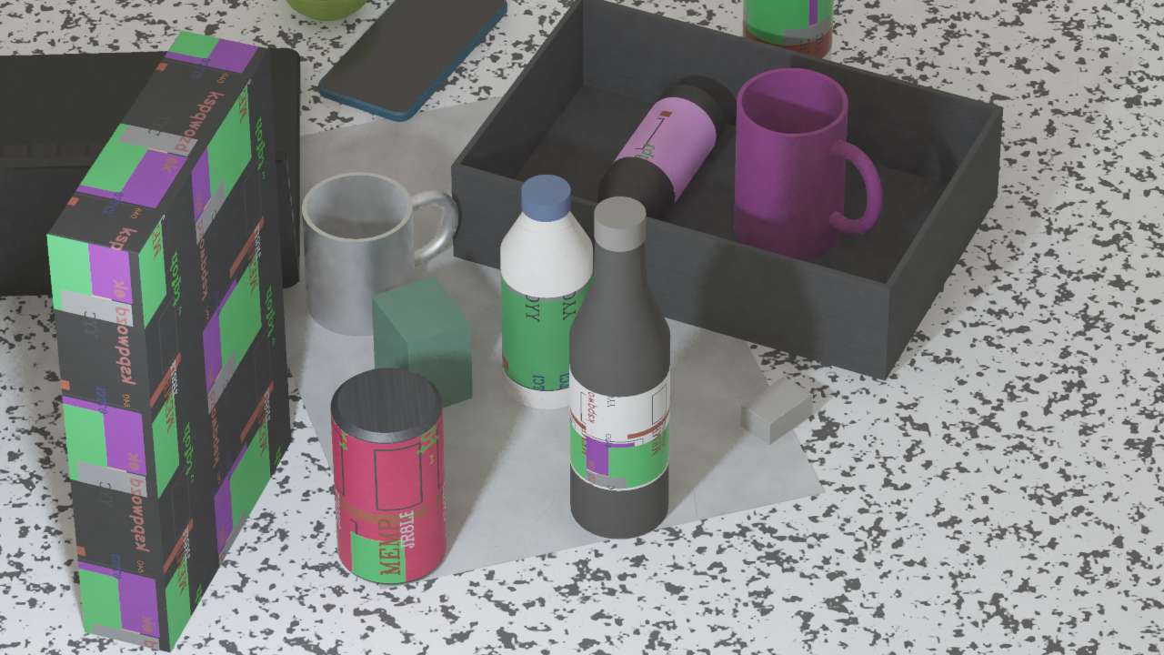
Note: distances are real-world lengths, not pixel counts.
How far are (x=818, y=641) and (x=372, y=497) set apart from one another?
0.912 feet

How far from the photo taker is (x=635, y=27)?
3.29 meters

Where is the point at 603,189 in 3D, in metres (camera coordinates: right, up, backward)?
(0.014, 0.089, -3.204)

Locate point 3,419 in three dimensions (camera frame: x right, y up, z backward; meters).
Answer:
(-0.361, -0.058, -3.096)

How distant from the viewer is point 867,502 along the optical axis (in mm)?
3036

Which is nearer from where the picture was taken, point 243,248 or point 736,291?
point 243,248

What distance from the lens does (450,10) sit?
133.86 inches

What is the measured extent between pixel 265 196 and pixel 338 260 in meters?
0.19

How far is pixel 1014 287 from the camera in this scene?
10.465 ft

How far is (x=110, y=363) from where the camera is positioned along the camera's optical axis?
2800 millimetres

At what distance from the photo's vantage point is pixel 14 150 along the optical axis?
327.8 cm

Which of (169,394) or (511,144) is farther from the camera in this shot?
(511,144)

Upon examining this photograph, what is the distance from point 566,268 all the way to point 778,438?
174 millimetres

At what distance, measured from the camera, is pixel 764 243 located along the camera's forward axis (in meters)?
3.20

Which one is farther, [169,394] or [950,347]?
[950,347]

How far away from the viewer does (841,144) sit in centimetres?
315.3

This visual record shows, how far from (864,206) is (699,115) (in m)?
0.12
